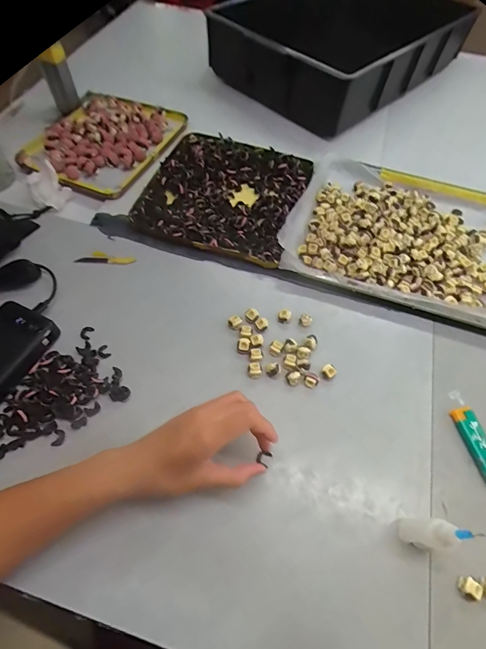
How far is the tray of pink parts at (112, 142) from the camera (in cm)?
61.0
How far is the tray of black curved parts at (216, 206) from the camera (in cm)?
53.6
